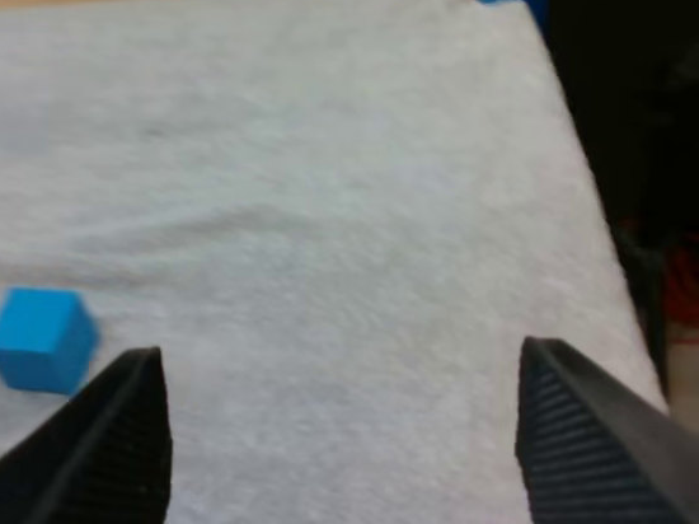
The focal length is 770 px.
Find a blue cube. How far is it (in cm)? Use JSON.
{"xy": [42, 338], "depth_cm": 38.6}
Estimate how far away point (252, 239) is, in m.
0.47
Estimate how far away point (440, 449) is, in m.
0.37
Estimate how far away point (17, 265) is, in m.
0.47
